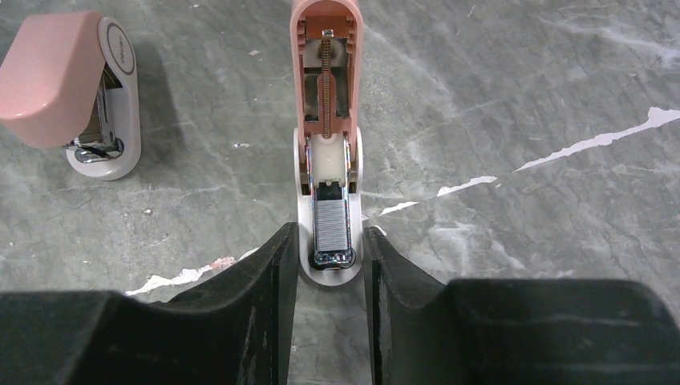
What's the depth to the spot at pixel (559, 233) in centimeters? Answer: 16.5 cm
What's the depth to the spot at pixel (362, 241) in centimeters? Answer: 13.9 cm
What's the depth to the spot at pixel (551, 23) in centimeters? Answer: 18.6 cm
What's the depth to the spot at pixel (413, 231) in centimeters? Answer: 15.9 cm
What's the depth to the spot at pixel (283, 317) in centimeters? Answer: 9.8 cm
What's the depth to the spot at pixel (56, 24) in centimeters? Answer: 12.7 cm
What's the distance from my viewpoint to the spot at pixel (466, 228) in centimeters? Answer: 16.2 cm
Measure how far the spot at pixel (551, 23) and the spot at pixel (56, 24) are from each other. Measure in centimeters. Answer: 22.7 cm
